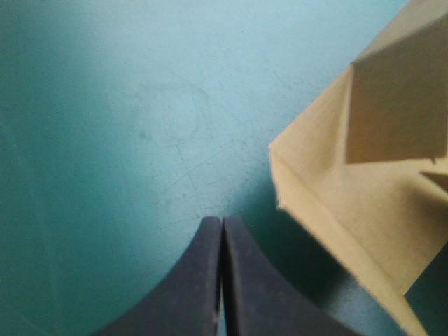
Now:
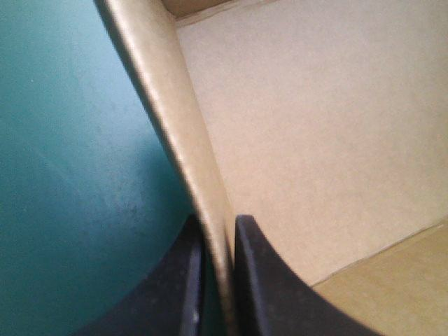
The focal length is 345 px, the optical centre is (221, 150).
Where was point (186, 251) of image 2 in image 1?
on the gripper
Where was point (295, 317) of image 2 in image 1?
on the gripper
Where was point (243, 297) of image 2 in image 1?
on the gripper
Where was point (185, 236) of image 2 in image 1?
on the gripper
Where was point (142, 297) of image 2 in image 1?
on the gripper
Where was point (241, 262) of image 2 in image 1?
on the gripper
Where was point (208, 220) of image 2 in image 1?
moved
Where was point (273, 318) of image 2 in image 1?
on the gripper
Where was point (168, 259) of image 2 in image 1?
on the gripper
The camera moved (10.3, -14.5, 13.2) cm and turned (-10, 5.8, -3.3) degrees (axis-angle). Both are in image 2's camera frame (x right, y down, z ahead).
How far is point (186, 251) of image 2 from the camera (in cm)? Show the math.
Same point in image 1: it moves with the camera, so can't triangulate
Depth ≈ 9.1 cm
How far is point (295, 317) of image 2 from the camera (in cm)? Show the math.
Same point in image 1: it moves with the camera, so can't triangulate
Depth ≈ 6.4 cm
